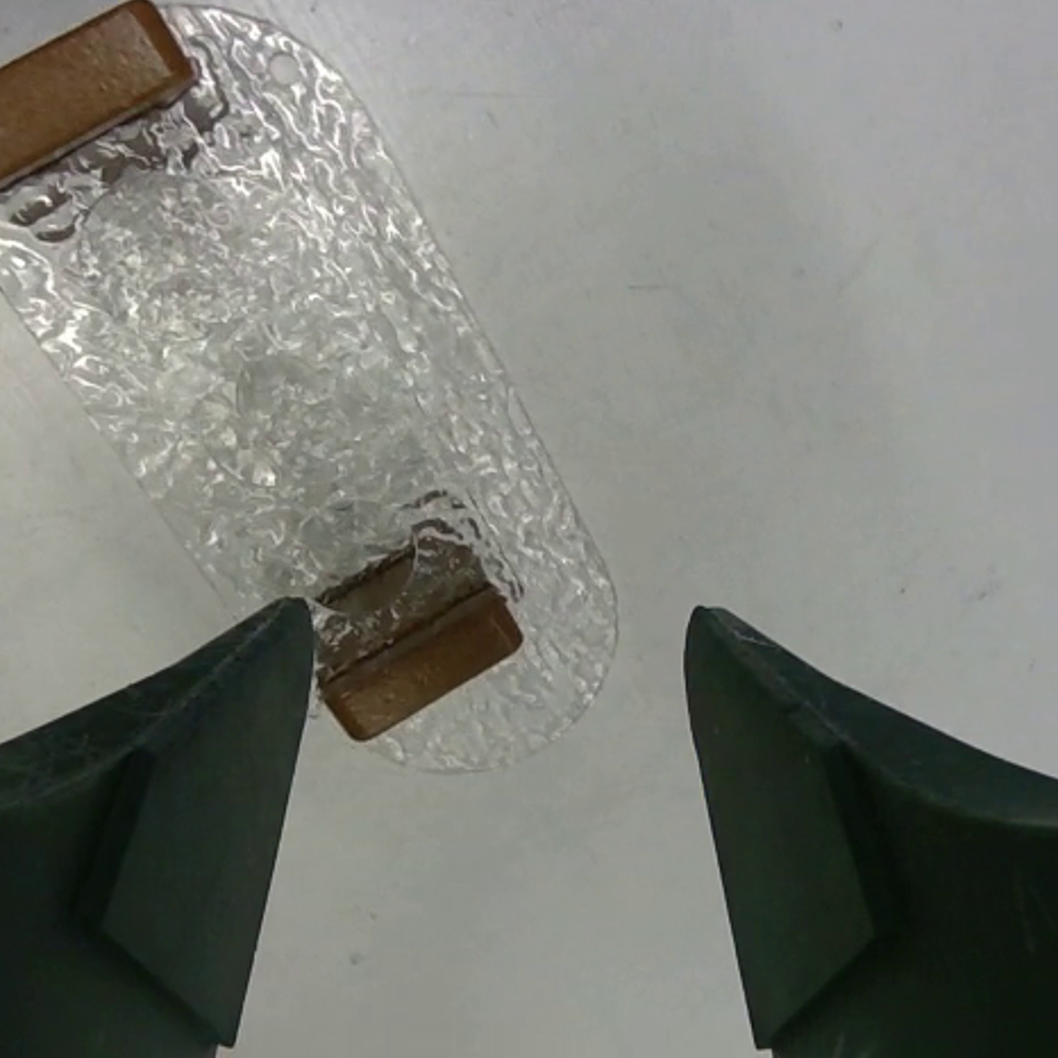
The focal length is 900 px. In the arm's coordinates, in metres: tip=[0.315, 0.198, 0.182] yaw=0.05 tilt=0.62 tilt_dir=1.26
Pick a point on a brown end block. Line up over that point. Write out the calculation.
Brown end block: at (116, 69)
Spot straight below the gripper: (376, 418)
Error right in the picture ~ -0.063 m
Error up in the picture ~ 0.097 m
Picture right, in the arm's axes = (cos(yaw), sin(yaw)) = (cos(0.05), sin(0.05)) = (0.999, 0.050)
Picture up, in the arm's axes = (-sin(yaw), cos(yaw)) = (-0.050, 0.999)
Move = error right * picture right + error up * picture up = -0.063 * (0.999, 0.050) + 0.097 * (-0.050, 0.999) = (-0.068, 0.094) m
Target = tip + move = (0.315, 0.198) + (-0.068, 0.094) = (0.247, 0.292) m
Length of the move = sqrt((-0.068)**2 + 0.094**2) = 0.116 m
Lined up before moving (within 0.02 m)? 0.116 >= 0.02, so no
